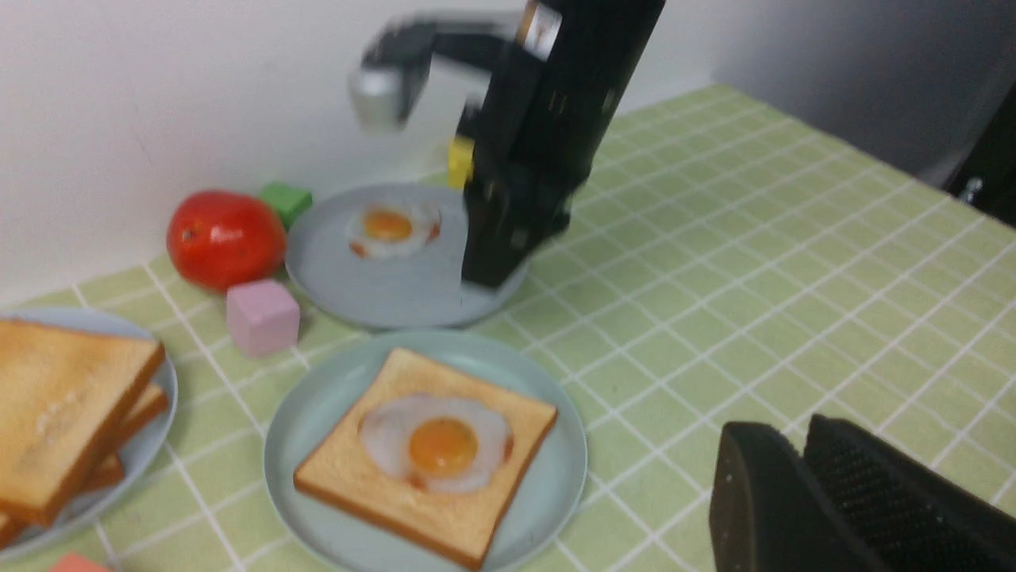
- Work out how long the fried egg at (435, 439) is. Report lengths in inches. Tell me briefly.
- At its longest, the fried egg at (435, 439) measures roughly 3.6 in.
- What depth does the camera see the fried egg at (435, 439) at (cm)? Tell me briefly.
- From the lens, the fried egg at (435, 439) is about 42.4 cm away.
